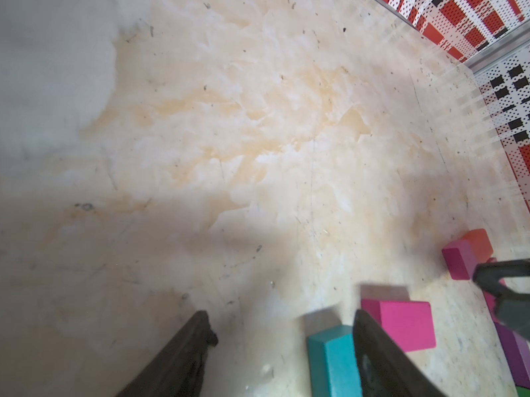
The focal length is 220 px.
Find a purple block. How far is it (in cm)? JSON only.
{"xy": [519, 360], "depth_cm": 23.6}
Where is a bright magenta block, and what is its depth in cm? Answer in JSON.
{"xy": [405, 319], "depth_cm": 14.9}
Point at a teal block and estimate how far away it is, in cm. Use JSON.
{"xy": [330, 345], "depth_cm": 11.4}
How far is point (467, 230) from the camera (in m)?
0.279
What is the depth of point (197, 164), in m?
0.117
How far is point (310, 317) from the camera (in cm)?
12.9
